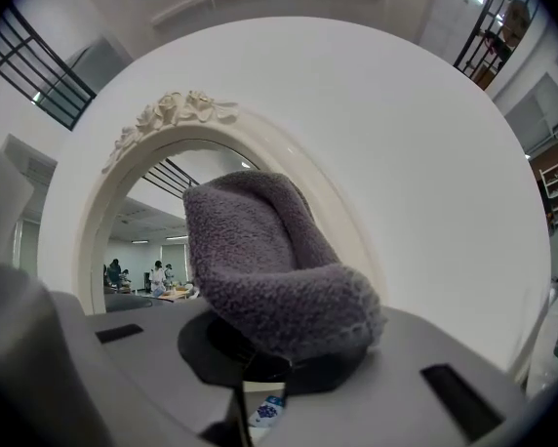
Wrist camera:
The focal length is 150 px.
Query: Answer this for the image: the point at 370,273 closer to the camera than the point at 255,150?
Result: Yes
Query: How far do you reckon the point at 153,158 is from the point at 277,208 in centimeters? Leave out the unit.
Result: 31
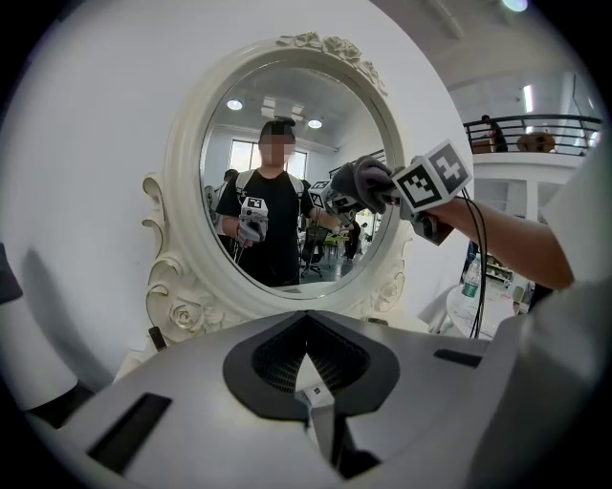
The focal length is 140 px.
Query: How far do you reckon the point at 207,292 is from the point at 402,190 in centimeters? Leave out the unit.
Result: 35
